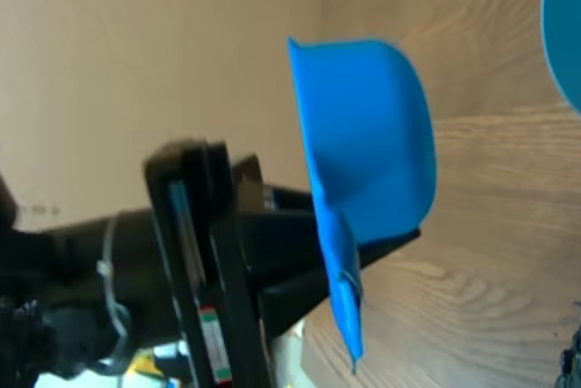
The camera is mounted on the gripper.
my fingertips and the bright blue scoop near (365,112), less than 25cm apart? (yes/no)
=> yes
